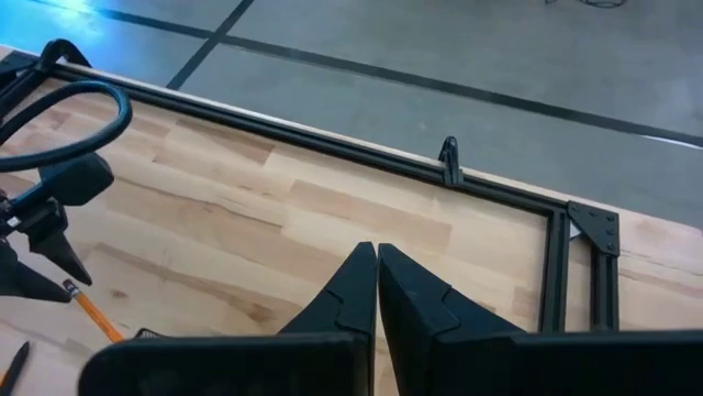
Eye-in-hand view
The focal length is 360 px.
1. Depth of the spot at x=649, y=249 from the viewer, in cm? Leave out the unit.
45.0
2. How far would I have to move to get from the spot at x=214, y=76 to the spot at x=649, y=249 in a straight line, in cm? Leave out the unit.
205.6
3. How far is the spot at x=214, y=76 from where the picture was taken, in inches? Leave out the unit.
78.7
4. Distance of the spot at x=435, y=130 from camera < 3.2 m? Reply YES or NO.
YES.
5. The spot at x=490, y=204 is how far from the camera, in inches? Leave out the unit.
19.2
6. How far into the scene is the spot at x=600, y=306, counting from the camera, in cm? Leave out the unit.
40.2
